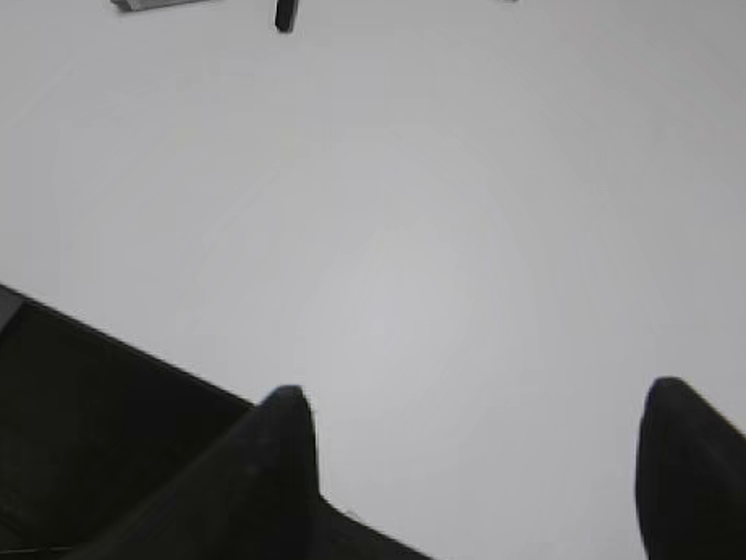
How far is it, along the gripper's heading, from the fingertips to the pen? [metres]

Approximately 0.355 m.

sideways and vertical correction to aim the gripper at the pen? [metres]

Translate 0.100 m to the left and 0.028 m up.

